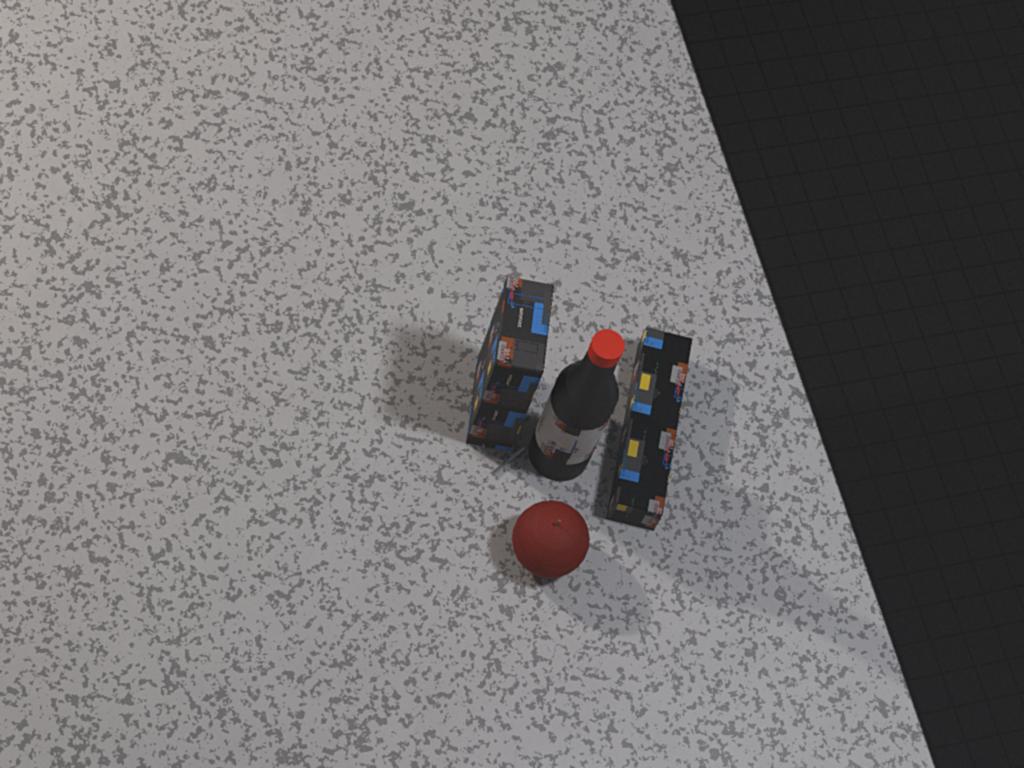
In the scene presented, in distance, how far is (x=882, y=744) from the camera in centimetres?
238.9

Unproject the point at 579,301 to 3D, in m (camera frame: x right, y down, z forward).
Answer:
(0.067, -0.082, 2.544)

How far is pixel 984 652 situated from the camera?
339.6 centimetres

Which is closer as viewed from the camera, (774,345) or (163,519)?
(163,519)

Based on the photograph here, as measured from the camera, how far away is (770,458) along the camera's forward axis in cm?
250.3

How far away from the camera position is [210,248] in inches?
98.34

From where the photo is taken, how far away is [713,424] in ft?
8.23

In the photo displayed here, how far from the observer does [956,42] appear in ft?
12.60

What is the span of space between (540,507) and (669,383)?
200 mm

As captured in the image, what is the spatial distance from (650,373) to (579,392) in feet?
0.59

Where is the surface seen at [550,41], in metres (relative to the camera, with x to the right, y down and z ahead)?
(0.040, -0.359, 2.678)

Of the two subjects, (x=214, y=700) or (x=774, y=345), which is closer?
(x=214, y=700)

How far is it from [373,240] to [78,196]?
0.29 metres

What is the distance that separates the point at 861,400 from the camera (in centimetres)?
353.5

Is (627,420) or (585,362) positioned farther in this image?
(627,420)

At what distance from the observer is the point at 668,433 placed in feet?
8.04

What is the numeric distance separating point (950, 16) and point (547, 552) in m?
1.78
